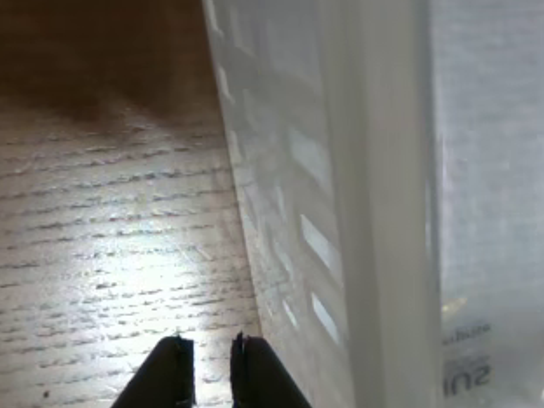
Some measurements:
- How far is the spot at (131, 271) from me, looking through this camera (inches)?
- 5.5 inches
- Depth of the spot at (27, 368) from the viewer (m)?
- 0.140 metres
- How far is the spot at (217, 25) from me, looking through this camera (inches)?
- 4.7 inches
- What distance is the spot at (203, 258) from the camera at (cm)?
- 14.3 centimetres
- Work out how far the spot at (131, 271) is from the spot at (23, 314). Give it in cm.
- 2.8 centimetres
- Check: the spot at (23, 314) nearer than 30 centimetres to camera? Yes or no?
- Yes
